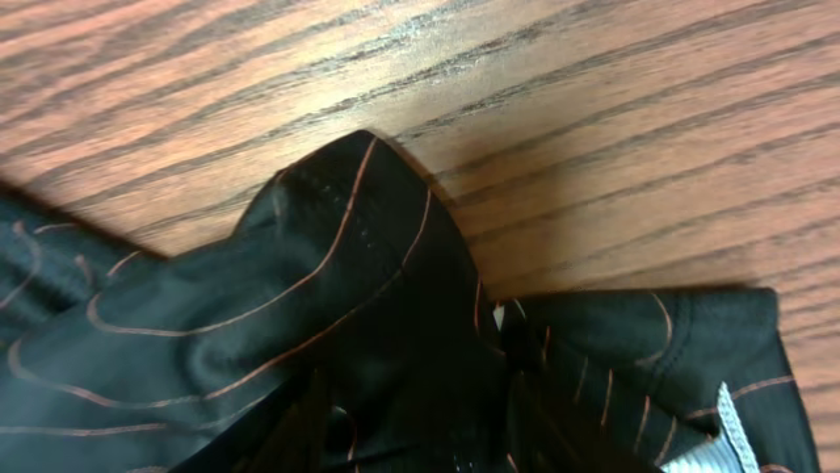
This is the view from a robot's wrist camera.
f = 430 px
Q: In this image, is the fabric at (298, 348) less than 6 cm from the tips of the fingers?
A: yes
